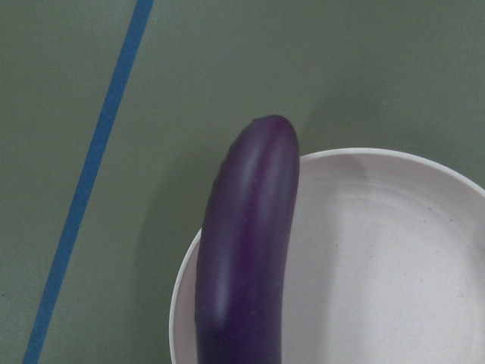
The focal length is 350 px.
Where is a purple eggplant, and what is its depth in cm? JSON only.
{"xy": [241, 261], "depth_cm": 14.2}
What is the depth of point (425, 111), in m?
0.202
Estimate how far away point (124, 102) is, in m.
0.221
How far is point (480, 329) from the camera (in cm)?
19.4
